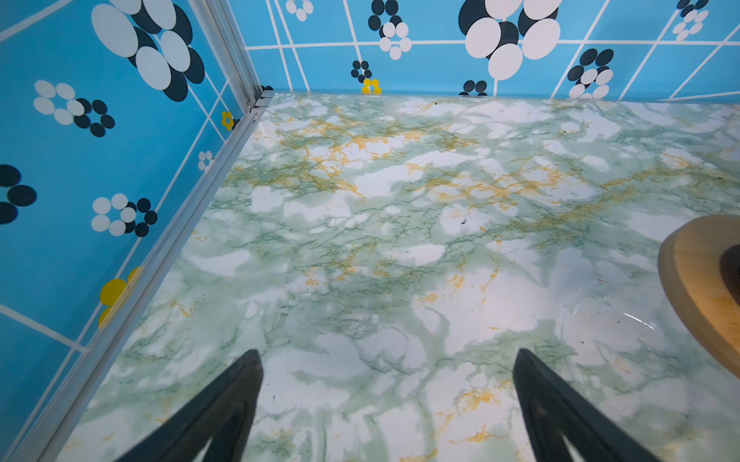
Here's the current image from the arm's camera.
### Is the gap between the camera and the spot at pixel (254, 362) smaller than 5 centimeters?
no

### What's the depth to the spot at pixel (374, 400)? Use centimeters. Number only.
20.8

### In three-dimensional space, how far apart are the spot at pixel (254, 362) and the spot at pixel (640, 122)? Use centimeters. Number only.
56.8

